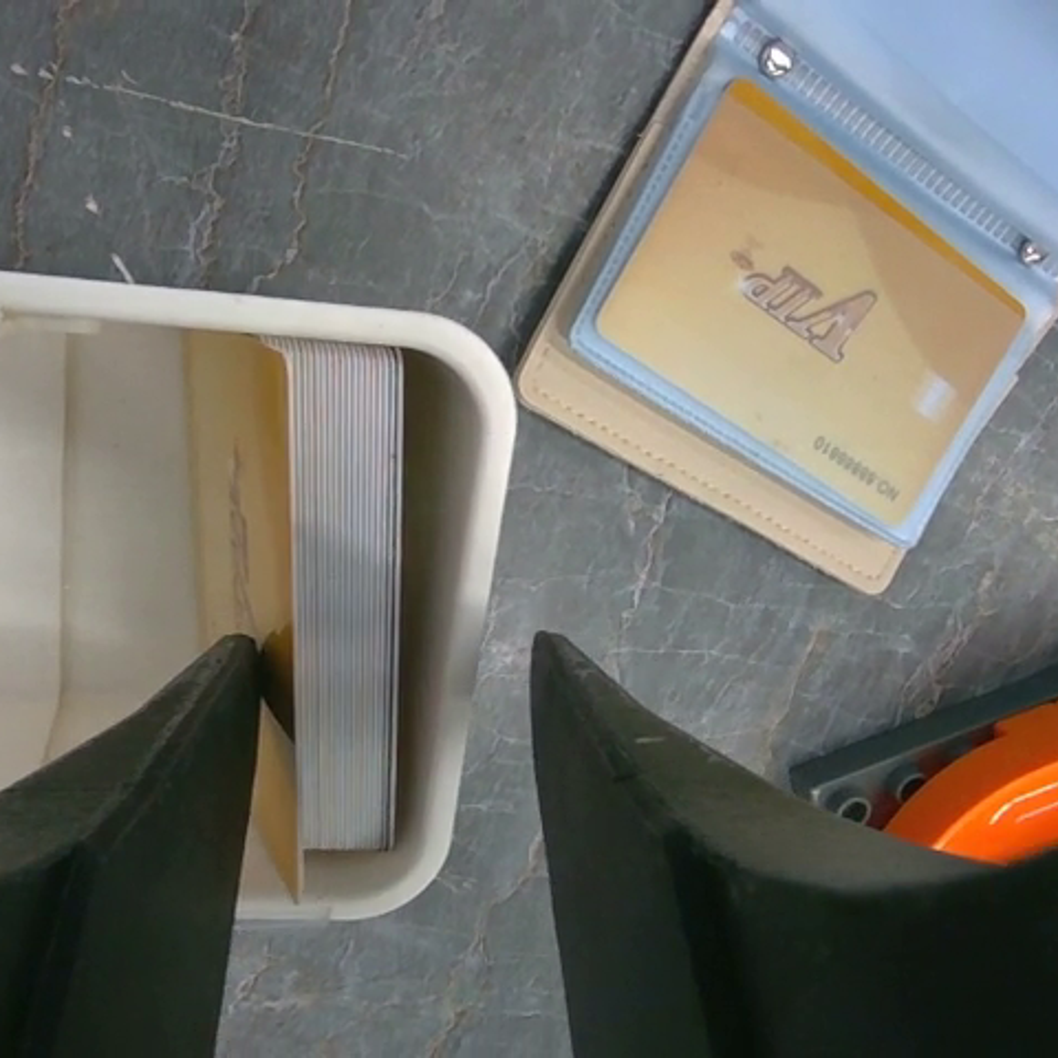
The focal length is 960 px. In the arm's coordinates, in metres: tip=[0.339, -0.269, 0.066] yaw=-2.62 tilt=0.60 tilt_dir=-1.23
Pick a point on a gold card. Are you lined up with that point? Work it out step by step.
Gold card: pixel (796, 303)
Going straight down, the gripper lands at: (392, 651)
Gap right in the picture ≈ 0.085 m
Gap up in the picture ≈ 0.050 m
Picture right, in the arm's axes = (cos(yaw), sin(yaw)) = (cos(-2.62), sin(-2.62)) = (-0.867, -0.498)
Picture up, in the arm's axes = (-sin(yaw), cos(yaw)) = (0.498, -0.867)
Move = gap right * picture right + gap up * picture up = 0.085 * (-0.867, -0.498) + 0.050 * (0.498, -0.867) = (-0.049, -0.086) m
Target = tip + move = (0.339, -0.269) + (-0.049, -0.086) = (0.290, -0.355) m
Distance to move = sqrt((-0.049)^2 + (-0.086)^2) = 0.099 m
Lined up (within 0.02 m)? 0.099 >= 0.02, so no
